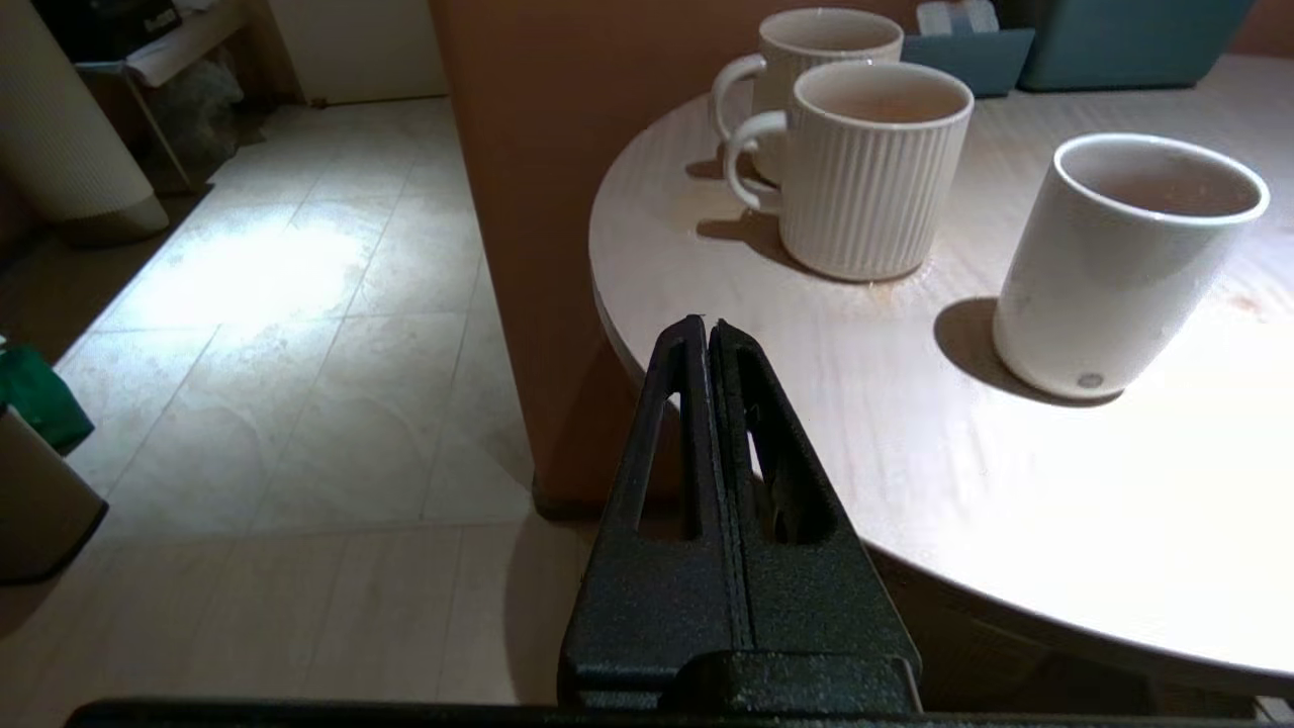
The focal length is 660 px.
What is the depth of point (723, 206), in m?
0.45
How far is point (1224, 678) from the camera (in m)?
0.22
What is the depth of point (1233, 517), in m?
0.26
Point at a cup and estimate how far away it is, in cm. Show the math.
Position in the image: (1122, 264)
Edge pixels: (1034, 201), (1191, 314)
Size in the image = √((1191 − 1034)² + (314 − 201)²) = 193 px
Actual size ≈ 7.9 cm
Distance = focal length × actual size / size in the image = 660 × 7.9 / 193 = 27.0 cm
